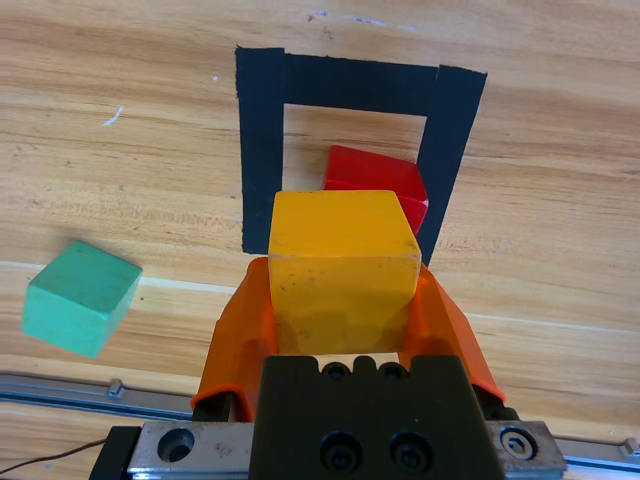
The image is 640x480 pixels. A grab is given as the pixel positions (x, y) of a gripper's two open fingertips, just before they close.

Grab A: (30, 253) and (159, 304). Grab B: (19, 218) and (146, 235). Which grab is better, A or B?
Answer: A

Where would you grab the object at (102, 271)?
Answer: [[39, 265], [148, 309]]

